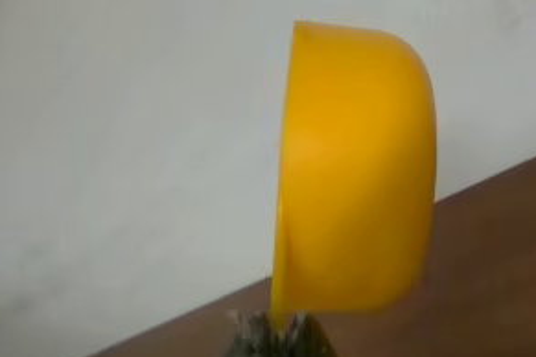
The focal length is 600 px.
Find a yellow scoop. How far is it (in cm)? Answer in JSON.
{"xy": [360, 115], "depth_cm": 9.7}
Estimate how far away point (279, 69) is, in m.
0.450
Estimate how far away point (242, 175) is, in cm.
53.1
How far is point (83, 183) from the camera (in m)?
0.567
